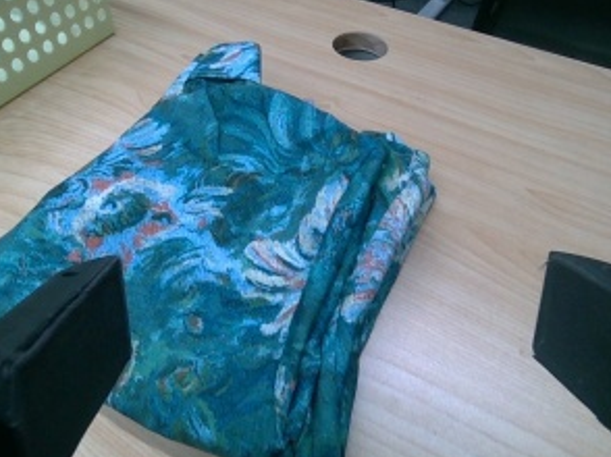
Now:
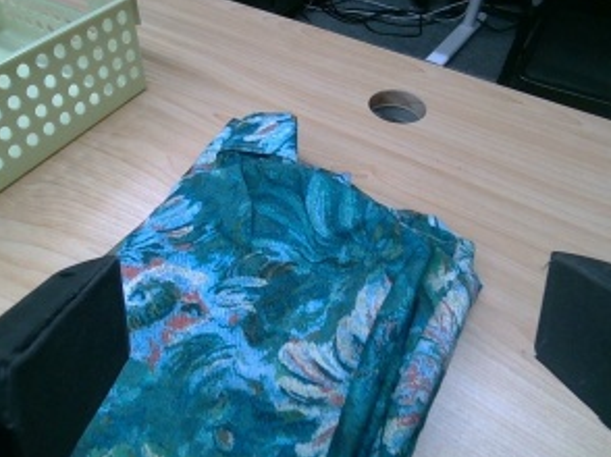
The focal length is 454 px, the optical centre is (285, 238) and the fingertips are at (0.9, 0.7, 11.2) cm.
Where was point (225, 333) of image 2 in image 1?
[194, 236]
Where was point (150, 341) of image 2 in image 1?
[123, 246]
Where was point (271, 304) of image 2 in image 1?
[237, 209]
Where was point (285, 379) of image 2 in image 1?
[251, 271]
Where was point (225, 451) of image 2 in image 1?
[195, 334]
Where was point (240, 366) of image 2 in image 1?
[208, 263]
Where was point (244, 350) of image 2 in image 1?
[212, 249]
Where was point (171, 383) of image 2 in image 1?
[143, 280]
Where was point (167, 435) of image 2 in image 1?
[140, 323]
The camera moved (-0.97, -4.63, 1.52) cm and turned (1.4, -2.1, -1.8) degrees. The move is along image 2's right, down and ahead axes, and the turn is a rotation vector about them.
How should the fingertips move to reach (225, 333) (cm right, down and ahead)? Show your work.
Same point in image 1: (194, 236)
Lens distortion: small
With the camera's turn undone = (194, 236) rotated by (-1.4, 2.1, 1.8) degrees = (211, 244)
Shift in y = 244 − 333 = -89 px
Pixels from centre = 244 − 238 = 6 px
Depth = (focal length × move down − pixels from centre × move ahead) / shift = (454 × (-4.63) − 6 × 1.52) / (-89) = (-2102.02 − 9.12) / (-89) = -2111.14 / (-89) = 23.7 cm
Right of the camera = (x − centre x) × depth / focal length = (225 − 285) × 23.7 / 454 = -3.1 cm
Down from the camera = (y − centre y) × depth / focal length = (333 − 238) × 23.7 / 454 = 5.0 cm
Offset = (right, down, depth) − fingertips = (-3.1, 5.0, 23.7) − (0.9, 0.7, 11.2) = (-4.0, 4.3, 12.5) cm
Between the fingers? no
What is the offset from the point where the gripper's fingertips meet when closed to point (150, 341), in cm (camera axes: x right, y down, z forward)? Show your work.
Same point in image 1: (123, 246)
Lens distortion: small
With the camera's turn undone = (123, 246) rotated by (-1.4, 2.1, 1.8) degrees = (141, 252)
Shift in y = 252 − 341 = -89 px
Pixels from centre = 252 − 238 = 14 px
Depth = (focal length × move down − pixels from centre × move ahead) / shift = (454 × (-4.63) − 14 × 1.52) / (-89) = (-2102.02 − 21.28) / (-89) = -2123.3 / (-89) = 23.9 cm
Right of the camera = (x − centre x) × depth / focal length = (150 − 285) × 23.9 / 454 = -7.1 cm
Down from the camera = (y − centre y) × depth / focal length = (341 − 238) × 23.9 / 454 = 5.4 cm
Offset = (right, down, depth) − fingertips = (-7.1, 5.4, 23.9) − (0.9, 0.7, 11.2) = (-8.0, 4.7, 12.7) cm
Between the fingers? no
